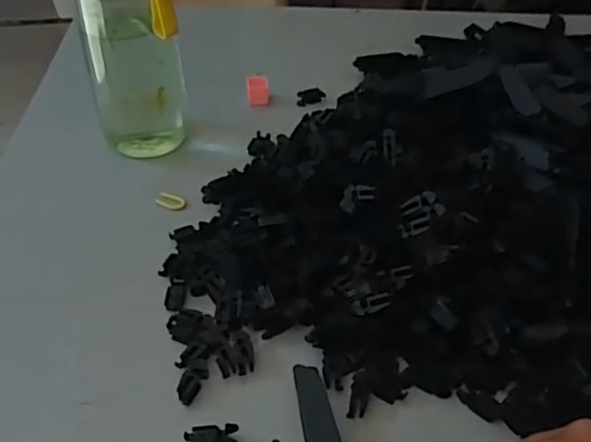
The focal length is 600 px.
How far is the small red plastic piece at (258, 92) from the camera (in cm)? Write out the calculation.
Opposite edges: (258, 74), (258, 106)
Physical size ≈ 3.2 cm
Apparent size = 106 − 74 = 32 px
Distance = focal length × physical size ÷ apparent size = 600 × 3.2 ÷ 32 = 60.0 cm
